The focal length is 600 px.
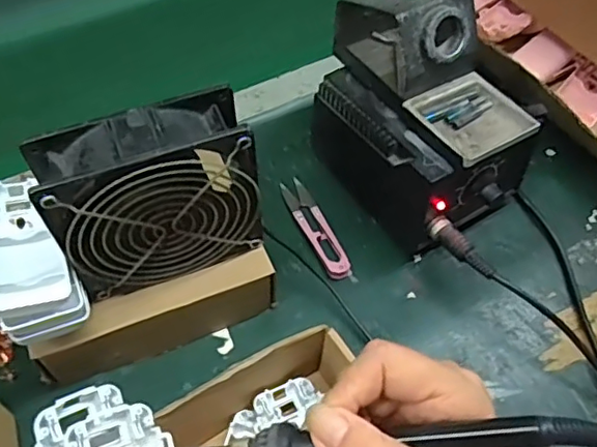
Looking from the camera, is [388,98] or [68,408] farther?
[388,98]

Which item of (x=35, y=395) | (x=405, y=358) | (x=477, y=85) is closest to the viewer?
(x=405, y=358)

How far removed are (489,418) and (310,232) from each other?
0.255 meters

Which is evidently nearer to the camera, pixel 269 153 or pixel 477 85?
pixel 477 85

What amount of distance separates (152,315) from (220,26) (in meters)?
0.470

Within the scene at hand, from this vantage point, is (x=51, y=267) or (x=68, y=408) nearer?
(x=68, y=408)

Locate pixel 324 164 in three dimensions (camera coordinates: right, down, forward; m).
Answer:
(0.023, -0.052, 0.527)

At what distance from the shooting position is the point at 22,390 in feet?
1.330

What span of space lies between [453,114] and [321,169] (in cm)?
13.8

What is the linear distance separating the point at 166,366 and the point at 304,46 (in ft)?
1.536

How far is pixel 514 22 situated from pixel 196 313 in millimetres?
432

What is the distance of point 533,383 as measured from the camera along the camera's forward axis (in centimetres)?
42.7

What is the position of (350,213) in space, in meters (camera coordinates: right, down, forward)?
(0.044, -0.008, 0.507)

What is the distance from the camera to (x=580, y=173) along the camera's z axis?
541mm

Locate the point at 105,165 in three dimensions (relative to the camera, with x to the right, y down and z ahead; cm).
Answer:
(-10.0, -3.0, 31.0)

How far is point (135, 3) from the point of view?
743 millimetres

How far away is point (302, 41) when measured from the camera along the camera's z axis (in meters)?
0.748

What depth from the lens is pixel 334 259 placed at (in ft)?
1.562

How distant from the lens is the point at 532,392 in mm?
423

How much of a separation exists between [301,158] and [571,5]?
28.5 centimetres

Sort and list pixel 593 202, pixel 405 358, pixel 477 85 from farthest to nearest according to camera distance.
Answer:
pixel 593 202 > pixel 477 85 > pixel 405 358

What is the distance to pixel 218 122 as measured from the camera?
34.2cm

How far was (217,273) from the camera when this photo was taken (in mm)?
419
